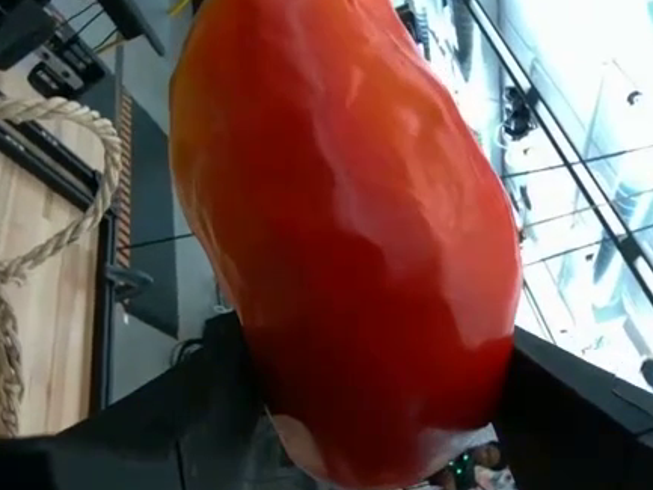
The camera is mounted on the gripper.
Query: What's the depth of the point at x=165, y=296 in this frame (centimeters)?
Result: Looks like 241.4 cm.
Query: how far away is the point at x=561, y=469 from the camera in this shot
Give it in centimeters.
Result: The point at x=561, y=469 sits about 7.3 cm away.
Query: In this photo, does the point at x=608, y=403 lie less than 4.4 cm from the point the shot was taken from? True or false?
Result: False
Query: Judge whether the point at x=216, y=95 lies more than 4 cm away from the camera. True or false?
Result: True
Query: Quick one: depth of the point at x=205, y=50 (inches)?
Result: Close to 3.3 in.
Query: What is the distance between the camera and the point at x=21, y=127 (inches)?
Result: Close to 25.8 in.
